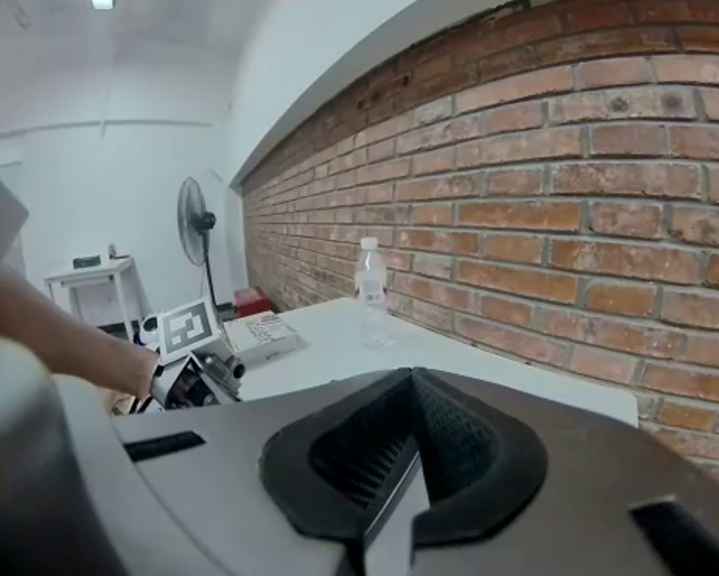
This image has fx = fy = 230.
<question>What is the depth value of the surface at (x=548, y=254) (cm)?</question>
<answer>It's about 29.8 cm away.</answer>
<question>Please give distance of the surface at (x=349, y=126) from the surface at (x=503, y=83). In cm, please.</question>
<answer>My estimate is 52.2 cm.</answer>
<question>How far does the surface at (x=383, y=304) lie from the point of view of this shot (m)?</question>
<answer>Looks like 0.466 m.</answer>
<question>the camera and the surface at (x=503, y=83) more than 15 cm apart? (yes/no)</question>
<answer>Yes</answer>
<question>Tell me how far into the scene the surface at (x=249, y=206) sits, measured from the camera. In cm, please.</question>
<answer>Maybe 217.1 cm.</answer>
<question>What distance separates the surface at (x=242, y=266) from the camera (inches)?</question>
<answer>Maybe 109.7 in.</answer>
